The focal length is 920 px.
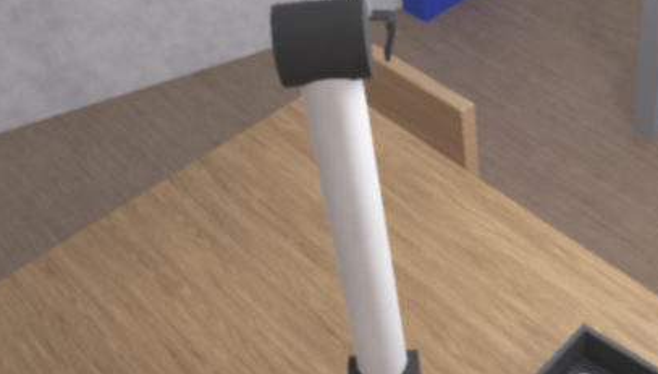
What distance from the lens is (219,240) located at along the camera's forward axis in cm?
179.0

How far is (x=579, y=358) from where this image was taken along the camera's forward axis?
1.44 metres

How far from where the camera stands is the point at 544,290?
5.129 ft

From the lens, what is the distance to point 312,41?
3.272 ft

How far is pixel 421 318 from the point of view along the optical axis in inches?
61.73

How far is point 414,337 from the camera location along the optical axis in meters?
1.54

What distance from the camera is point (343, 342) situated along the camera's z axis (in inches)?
61.42

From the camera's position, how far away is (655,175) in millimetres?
2645

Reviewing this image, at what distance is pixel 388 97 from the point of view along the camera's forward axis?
8.174 ft
